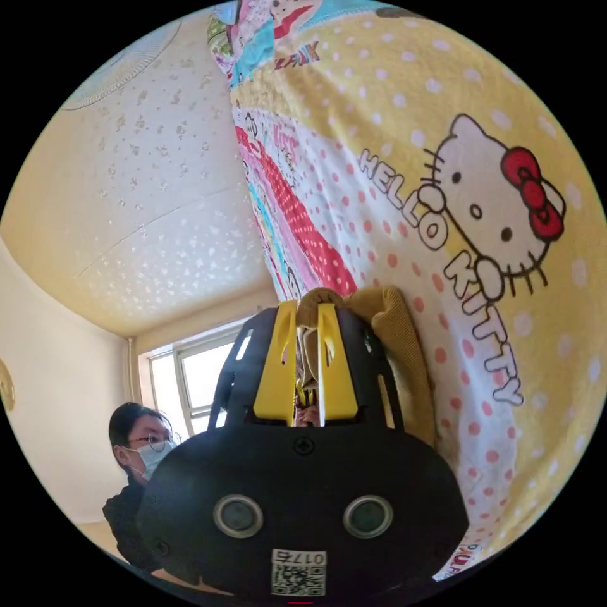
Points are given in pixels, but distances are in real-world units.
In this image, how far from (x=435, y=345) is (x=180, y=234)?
1.51m

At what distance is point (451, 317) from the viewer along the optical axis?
61mm

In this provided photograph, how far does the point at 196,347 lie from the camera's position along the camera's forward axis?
199.9 cm

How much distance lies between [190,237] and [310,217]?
1348 millimetres

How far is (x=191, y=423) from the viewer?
1613mm

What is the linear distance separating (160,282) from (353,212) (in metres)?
1.87

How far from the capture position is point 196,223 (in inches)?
41.23

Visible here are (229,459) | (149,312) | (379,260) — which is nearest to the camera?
(229,459)

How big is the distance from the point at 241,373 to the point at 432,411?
4.35 inches

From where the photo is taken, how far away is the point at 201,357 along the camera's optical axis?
196.7 centimetres

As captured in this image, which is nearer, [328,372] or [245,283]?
[328,372]

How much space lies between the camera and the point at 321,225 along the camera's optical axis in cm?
17.4

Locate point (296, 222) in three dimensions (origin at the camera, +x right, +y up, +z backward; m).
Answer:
(-0.014, 0.145, -0.273)

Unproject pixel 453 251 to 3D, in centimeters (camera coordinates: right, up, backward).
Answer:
(5.5, 2.2, -4.9)

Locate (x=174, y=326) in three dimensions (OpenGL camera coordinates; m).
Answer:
(-1.648, -0.208, -1.891)

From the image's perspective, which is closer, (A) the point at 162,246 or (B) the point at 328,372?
(B) the point at 328,372

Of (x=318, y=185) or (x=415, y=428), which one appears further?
(x=318, y=185)

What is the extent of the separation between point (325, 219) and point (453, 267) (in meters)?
0.13

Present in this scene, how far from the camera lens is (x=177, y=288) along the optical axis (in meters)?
1.50

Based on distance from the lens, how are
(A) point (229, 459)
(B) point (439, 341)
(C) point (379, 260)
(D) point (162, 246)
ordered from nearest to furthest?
(A) point (229, 459), (B) point (439, 341), (C) point (379, 260), (D) point (162, 246)

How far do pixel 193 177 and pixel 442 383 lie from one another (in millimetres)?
1308

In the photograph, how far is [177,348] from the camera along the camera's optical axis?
195.1cm

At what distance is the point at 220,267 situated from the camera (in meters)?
1.54
